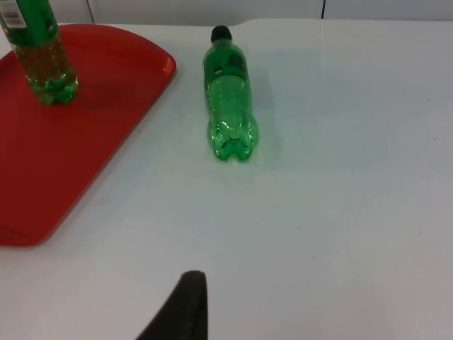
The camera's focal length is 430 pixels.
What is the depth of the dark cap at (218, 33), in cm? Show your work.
Real span ≈ 2.6 cm
Edges: (211, 34), (230, 32)
Span in the image = √((230 - 211)² + (34 - 32)²) = 19 px
Depth = focal length · real span / span in the image = 430 · 2.6 / 19 = 58.8 cm
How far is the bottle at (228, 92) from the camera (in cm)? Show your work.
Real span ≈ 5.6 cm
Edges: (205, 94), (251, 91)
Span in the image = √((251 - 205)² + (94 - 91)²) = 46 px
Depth = focal length · real span / span in the image = 430 · 5.6 / 46 = 52.3 cm
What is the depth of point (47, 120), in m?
0.57
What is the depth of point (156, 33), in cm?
70.3
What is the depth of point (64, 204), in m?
0.48
